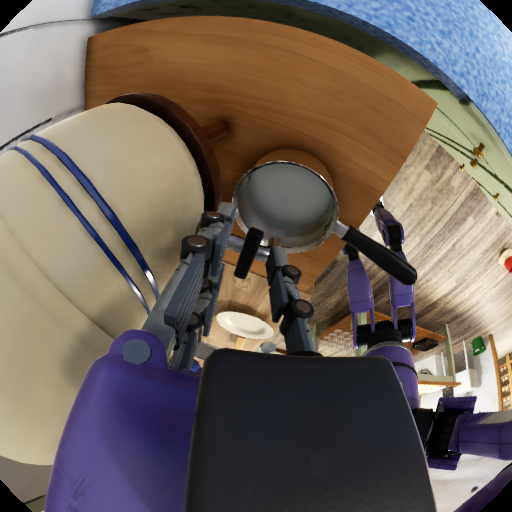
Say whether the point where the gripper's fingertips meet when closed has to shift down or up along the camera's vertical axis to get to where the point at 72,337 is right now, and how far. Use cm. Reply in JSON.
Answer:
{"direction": "down", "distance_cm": 3.8}

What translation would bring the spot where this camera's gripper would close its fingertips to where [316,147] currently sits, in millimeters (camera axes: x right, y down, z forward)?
(88, -154, 89)

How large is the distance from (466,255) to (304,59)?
1.994m

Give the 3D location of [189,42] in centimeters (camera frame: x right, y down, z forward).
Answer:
(-9.1, -29.3, 15.9)

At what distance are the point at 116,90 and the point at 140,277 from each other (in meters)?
0.367

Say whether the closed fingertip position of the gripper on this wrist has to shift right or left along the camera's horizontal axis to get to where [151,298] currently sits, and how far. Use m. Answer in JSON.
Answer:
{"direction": "left", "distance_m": 0.072}

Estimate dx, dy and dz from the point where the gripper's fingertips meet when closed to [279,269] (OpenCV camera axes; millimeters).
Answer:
(23, 3, -8)

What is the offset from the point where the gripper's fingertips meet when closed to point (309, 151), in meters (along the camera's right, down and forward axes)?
(0.080, -0.150, 0.096)

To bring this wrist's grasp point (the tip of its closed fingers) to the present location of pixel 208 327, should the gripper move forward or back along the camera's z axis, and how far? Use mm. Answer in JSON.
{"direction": "back", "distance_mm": 29}

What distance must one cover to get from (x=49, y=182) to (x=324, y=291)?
201.4 cm

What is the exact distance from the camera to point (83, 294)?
7.6cm

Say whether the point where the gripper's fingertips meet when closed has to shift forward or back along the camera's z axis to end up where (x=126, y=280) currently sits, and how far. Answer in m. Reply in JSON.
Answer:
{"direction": "back", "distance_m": 0.049}

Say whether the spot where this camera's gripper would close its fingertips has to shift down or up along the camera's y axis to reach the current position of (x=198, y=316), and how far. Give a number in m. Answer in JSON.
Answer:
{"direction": "down", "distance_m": 0.031}

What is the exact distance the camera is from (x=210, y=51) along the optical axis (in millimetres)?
170

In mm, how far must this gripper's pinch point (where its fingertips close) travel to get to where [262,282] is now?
338

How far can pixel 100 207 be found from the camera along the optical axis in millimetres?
86

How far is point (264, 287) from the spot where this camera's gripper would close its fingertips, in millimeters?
354

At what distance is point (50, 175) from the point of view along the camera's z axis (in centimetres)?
6.2

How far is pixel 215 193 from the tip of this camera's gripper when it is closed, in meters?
0.091

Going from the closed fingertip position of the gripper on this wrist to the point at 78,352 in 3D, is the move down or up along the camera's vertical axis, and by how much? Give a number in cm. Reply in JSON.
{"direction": "down", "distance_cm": 4.9}
